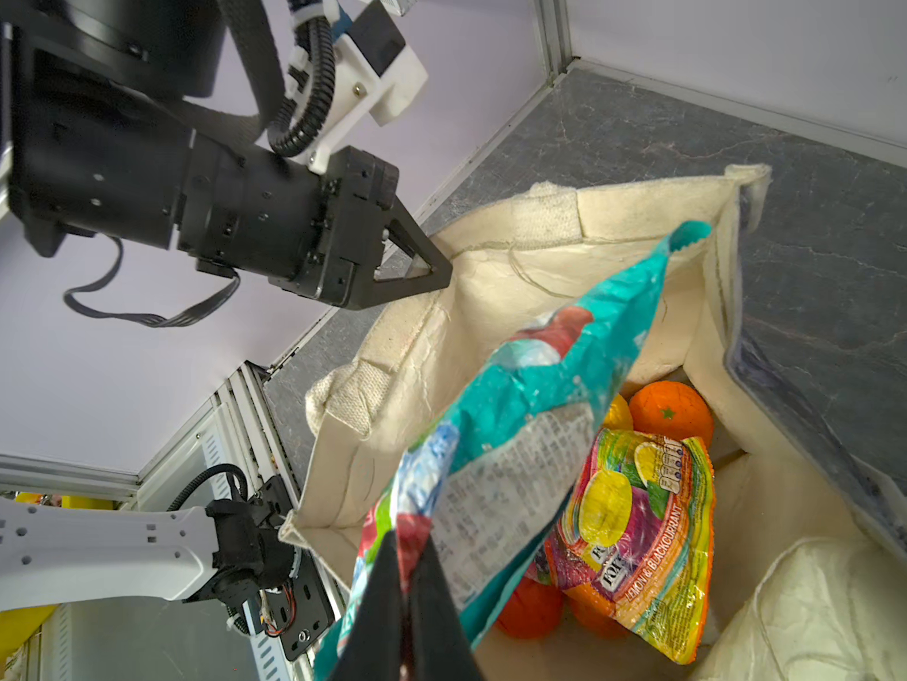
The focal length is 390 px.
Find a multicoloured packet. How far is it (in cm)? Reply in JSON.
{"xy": [626, 554], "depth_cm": 26.1}
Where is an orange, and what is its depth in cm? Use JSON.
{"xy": [668, 407], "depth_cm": 34.1}
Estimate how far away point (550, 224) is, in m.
0.211
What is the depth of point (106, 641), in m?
0.592
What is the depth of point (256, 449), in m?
0.606
